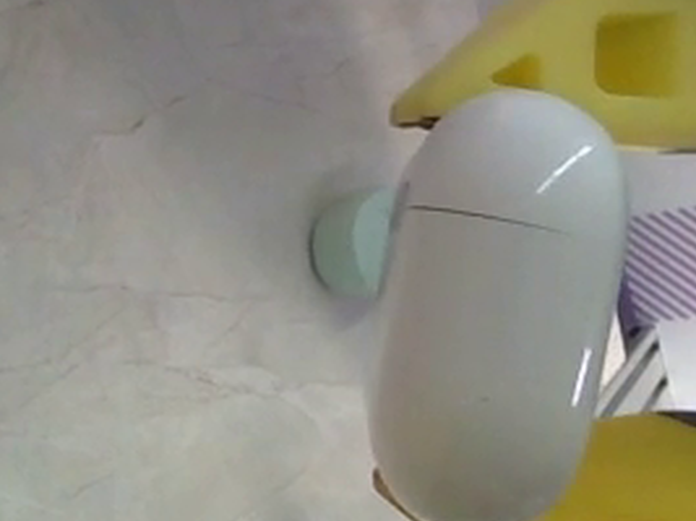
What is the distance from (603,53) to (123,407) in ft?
0.779

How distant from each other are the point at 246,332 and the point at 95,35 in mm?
122

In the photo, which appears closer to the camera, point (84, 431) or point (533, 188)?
point (533, 188)

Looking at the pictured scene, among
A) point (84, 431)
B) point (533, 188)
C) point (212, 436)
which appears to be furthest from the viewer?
point (212, 436)

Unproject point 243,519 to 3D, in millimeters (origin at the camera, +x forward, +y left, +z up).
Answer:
(376, 36, -90)

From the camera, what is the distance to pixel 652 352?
32.03 inches

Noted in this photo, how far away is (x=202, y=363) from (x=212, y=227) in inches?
1.93

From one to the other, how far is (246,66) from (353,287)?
0.335ft

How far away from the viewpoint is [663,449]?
156 mm

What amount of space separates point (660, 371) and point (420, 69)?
40.7 cm

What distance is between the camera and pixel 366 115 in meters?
0.481

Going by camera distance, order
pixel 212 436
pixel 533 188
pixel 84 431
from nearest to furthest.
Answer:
1. pixel 533 188
2. pixel 84 431
3. pixel 212 436

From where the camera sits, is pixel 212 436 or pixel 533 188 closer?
pixel 533 188

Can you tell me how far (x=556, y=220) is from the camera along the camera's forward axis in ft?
0.316

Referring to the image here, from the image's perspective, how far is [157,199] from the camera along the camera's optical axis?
1.167 feet

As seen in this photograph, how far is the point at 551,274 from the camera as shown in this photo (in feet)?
0.315

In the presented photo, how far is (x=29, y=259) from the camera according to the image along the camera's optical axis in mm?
307

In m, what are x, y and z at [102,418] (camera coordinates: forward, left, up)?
(0.325, 0.075, -0.047)

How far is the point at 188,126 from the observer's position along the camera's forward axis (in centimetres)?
37.4

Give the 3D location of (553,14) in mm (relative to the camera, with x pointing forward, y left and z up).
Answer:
(123, -25, 30)

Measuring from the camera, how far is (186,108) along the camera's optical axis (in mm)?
374

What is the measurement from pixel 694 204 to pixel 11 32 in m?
0.604
